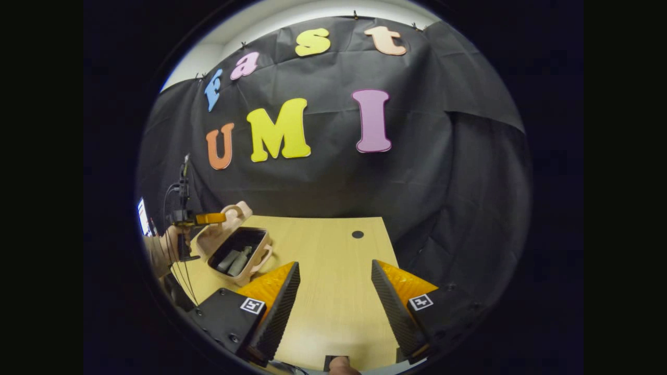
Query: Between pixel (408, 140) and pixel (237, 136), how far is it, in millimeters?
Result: It's about 905 millimeters.
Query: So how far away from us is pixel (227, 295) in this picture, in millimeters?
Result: It's roughly 76 millimeters from the lens.
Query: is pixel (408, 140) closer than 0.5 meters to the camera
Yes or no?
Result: No.
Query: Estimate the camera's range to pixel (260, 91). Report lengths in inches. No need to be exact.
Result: Roughly 26 inches.
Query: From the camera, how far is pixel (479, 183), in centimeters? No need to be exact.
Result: 60 centimeters from the camera.
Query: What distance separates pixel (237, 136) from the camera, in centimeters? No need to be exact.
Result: Somewhere near 79 centimeters.
